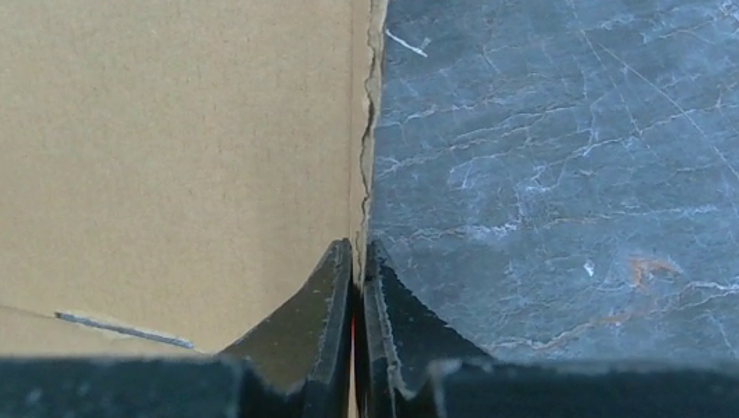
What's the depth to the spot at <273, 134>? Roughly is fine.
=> 17 cm.
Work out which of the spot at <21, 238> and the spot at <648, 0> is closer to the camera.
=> The spot at <21, 238>.
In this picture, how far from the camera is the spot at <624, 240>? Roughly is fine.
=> 23 cm.
